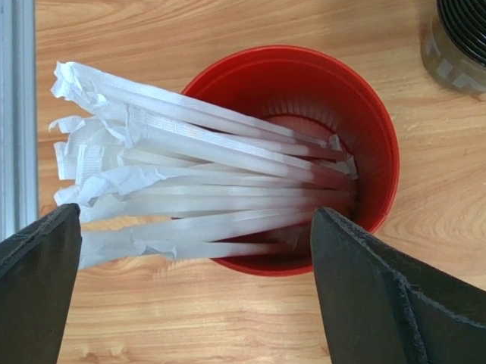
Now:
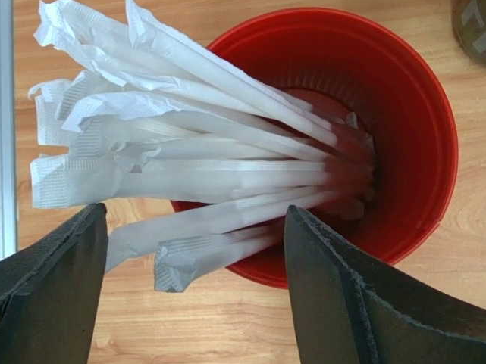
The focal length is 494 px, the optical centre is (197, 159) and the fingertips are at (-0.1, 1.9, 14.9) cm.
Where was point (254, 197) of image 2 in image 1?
[242, 211]
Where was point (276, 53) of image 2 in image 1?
[257, 84]
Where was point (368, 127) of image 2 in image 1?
[350, 147]
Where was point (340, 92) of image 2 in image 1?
[320, 117]
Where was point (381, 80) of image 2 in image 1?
[345, 103]
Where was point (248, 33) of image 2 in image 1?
[228, 68]
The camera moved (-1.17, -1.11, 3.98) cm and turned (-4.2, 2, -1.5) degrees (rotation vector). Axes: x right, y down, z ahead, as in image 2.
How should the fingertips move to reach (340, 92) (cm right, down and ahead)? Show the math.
Match in image 1: (320, 117)
Lens distortion: small
With the camera's turn undone = (320, 117) rotated by (4.2, -2, 1.5) degrees = (304, 84)
Parallax in x = 304 - 340 = -36 px
Pixels from centre = 304 - 197 = 107 px
Depth = (focal length × move right - pixels from centre × move ahead) / parallax = (494 × (-1.17) - 107 × 3.98) / (-36) = (-577.98 - 425.86) / (-36) = -1003.84 / (-36) = 27.9 cm
Right of the camera = (x - centre x) × depth / focal length = (340 - 197) × 27.9 / 494 = 8.1 cm
Down from the camera = (y - centre y) × depth / focal length = (92 - 159) × 27.9 / 494 = -3.8 cm
Offset = (right, down, depth) - fingertips = (8.1, -3.8, 27.9) - (-0.1, 1.9, 14.9) = (8.2, -5.7, 13.0) cm
Is that point where the fingertips would close? no
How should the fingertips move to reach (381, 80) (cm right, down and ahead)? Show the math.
Match in image 1: (345, 103)
Lens distortion: small
With the camera's turn undone = (345, 103) rotated by (4.2, -2, 1.5) degrees = (330, 70)
Parallax in x = 330 - 381 = -51 px
Pixels from centre = 330 - 197 = 133 px
Depth = (focal length × move right - pixels from centre × move ahead) / parallax = (494 × (-1.17) - 133 × 3.98) / (-51) = (-577.98 - 529.34) / (-51) = -1107.32 / (-51) = 21.7 cm
Right of the camera = (x - centre x) × depth / focal length = (381 - 197) × 21.7 / 494 = 8.1 cm
Down from the camera = (y - centre y) × depth / focal length = (80 - 159) × 21.7 / 494 = -3.5 cm
Offset = (right, down, depth) - fingertips = (8.1, -3.5, 21.7) - (-0.1, 1.9, 14.9) = (8.2, -5.4, 6.8) cm
Is that point where the fingertips would close? no
